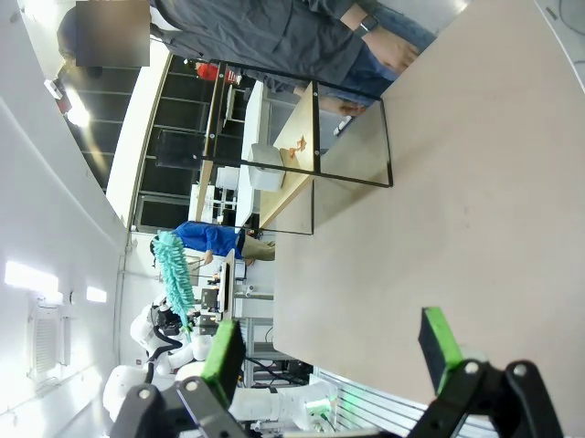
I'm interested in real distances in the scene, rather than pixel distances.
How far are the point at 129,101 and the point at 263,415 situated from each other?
5.600m

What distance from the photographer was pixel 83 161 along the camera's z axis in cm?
289.6

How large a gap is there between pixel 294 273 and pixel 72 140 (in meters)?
2.608

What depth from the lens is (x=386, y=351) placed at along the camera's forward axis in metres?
0.561

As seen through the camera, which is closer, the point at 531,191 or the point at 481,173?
the point at 531,191

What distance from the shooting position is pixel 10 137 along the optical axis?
5.035 ft

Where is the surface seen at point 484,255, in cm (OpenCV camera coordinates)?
(25.6, 3.5, 38.0)

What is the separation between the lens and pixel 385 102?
0.650 metres

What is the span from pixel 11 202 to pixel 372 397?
2.372 meters

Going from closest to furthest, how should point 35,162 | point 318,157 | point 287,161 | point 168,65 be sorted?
point 318,157, point 287,161, point 35,162, point 168,65

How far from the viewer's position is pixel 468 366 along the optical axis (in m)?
0.084

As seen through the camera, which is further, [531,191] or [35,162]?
[35,162]

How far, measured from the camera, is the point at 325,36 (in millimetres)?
670

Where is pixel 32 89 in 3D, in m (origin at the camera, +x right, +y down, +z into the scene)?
(-1.720, -0.944, 1.637)

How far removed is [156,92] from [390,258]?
18.978ft

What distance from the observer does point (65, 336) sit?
2.730 meters

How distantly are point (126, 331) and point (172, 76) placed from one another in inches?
176.80

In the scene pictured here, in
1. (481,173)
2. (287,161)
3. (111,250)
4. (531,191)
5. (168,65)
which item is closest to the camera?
(531,191)

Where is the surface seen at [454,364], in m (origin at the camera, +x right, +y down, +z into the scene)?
(0.051, 0.041, 0.088)

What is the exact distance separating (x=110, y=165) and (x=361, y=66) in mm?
5089

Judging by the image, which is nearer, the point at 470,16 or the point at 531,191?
the point at 531,191

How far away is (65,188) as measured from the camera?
2567 millimetres

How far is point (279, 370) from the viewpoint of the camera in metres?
2.355
